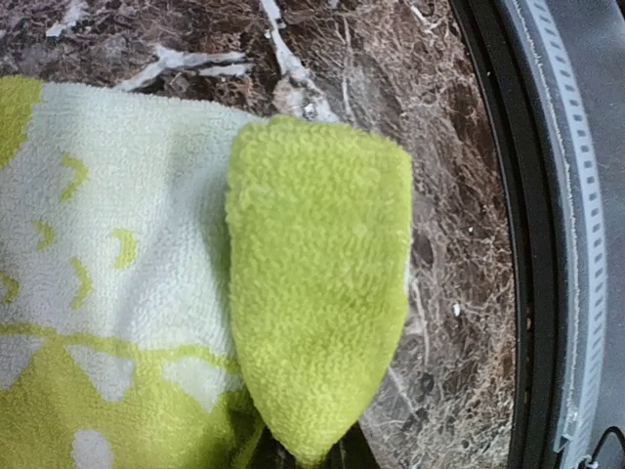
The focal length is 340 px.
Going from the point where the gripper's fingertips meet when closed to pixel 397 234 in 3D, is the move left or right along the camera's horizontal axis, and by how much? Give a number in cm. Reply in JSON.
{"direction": "right", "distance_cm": 1.9}

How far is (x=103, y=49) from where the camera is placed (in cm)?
8.3

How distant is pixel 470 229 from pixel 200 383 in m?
0.116

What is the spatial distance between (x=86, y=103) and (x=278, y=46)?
6.8 cm

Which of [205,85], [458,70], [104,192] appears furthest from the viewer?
[458,70]

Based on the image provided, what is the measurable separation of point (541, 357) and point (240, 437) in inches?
6.71

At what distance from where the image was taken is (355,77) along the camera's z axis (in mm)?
112

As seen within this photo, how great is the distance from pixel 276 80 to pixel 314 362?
0.086 m

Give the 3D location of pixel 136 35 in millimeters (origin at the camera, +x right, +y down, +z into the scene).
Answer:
(-55, -66, 87)

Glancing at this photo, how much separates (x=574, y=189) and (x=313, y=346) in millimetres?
191

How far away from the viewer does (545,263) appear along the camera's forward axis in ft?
0.491

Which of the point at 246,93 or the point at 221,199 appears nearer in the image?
the point at 221,199

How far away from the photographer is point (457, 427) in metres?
0.128

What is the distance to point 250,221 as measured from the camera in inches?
2.85

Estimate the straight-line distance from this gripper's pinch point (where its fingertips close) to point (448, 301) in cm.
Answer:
7.0

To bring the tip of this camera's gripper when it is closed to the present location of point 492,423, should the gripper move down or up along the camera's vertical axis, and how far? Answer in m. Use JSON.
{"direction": "down", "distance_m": 0.044}

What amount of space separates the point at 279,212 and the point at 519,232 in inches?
5.13

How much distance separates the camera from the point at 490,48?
0.141 metres

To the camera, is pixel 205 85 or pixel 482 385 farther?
pixel 482 385

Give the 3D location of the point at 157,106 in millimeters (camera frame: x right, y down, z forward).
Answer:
(-34, -30, 69)

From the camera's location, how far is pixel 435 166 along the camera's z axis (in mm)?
123

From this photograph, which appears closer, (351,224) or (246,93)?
(351,224)

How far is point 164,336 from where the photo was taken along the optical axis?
71 millimetres

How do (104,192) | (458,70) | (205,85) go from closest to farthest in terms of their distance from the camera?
1. (104,192)
2. (205,85)
3. (458,70)

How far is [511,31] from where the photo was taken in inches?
5.85

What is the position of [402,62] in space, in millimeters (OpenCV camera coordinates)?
(40, -70, 120)

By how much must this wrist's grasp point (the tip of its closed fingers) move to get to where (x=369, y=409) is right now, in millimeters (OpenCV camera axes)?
(22, 11, 20)
